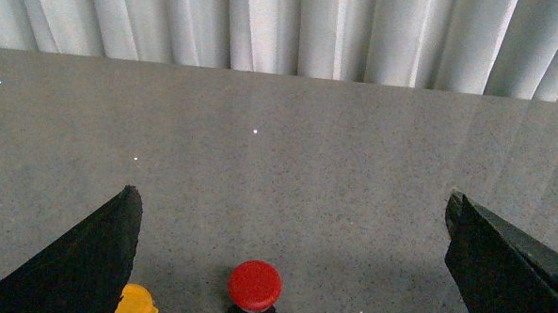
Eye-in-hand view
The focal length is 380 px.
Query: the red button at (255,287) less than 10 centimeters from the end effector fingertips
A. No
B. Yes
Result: A. No
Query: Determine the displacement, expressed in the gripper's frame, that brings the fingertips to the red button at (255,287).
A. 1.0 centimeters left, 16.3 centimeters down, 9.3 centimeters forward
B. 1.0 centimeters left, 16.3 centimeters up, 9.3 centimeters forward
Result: A. 1.0 centimeters left, 16.3 centimeters down, 9.3 centimeters forward
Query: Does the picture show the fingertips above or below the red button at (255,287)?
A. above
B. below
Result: A. above
